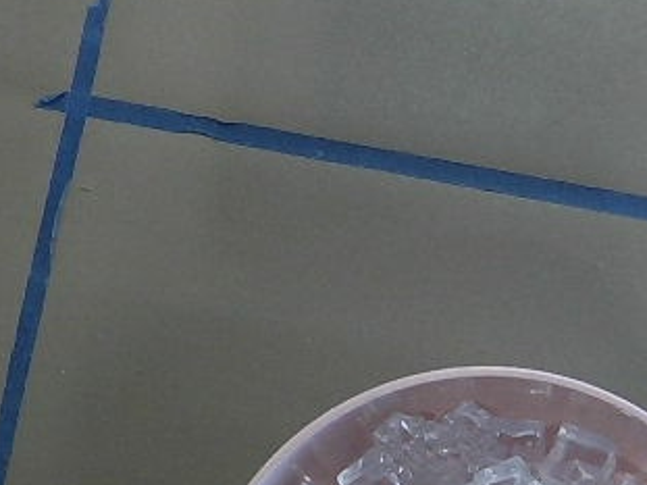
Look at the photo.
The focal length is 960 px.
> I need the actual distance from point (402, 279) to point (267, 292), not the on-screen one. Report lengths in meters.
0.061 meters
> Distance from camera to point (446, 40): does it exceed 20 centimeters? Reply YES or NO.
YES
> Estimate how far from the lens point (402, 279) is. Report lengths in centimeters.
42.5 centimeters
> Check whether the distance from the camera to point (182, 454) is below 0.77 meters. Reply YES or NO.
YES
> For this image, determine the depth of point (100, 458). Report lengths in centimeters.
42.8 centimeters
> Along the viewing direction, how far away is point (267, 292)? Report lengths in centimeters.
43.0 centimeters
